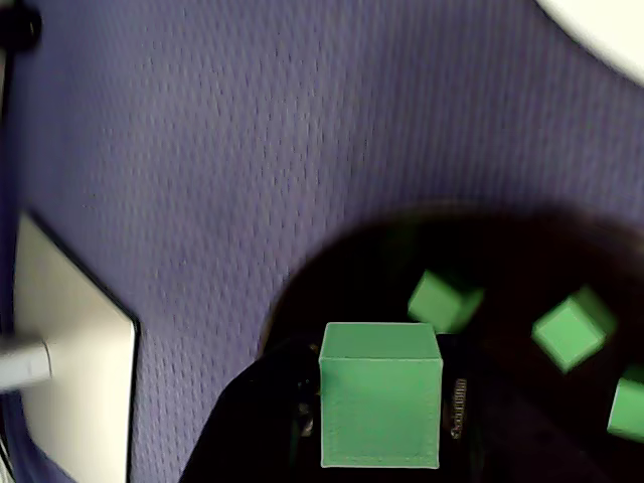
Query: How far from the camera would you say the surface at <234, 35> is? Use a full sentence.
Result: In this image, the depth of the surface at <234, 35> is roughly 0.249 m.
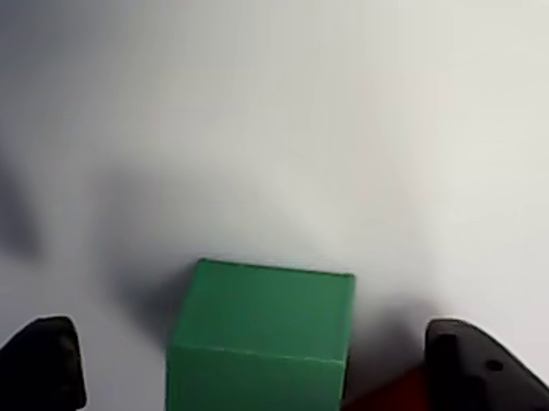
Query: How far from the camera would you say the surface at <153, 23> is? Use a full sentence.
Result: In this image, the depth of the surface at <153, 23> is roughly 0.104 m.
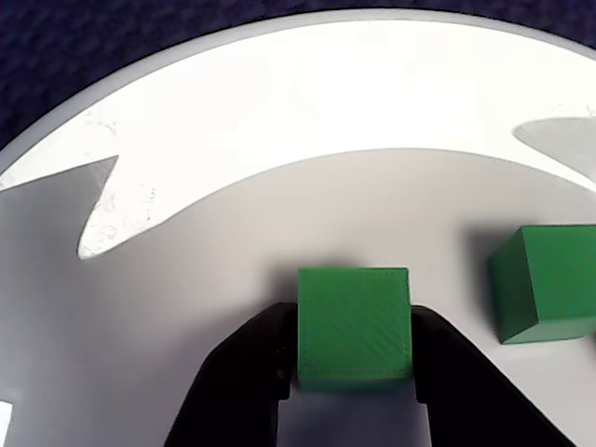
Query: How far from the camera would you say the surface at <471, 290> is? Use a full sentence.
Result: In this image, the depth of the surface at <471, 290> is roughly 0.124 m.
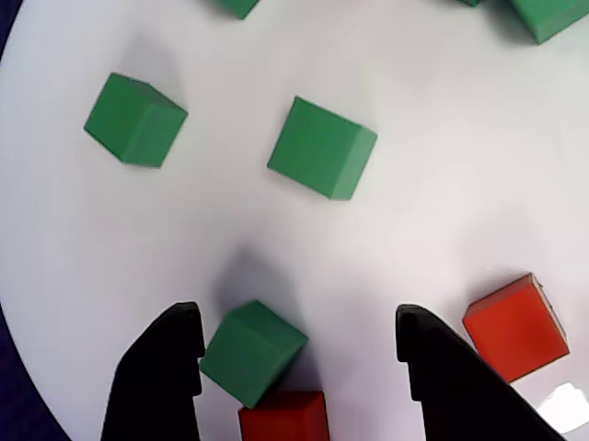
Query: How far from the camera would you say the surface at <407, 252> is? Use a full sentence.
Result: In this image, the depth of the surface at <407, 252> is roughly 0.165 m.
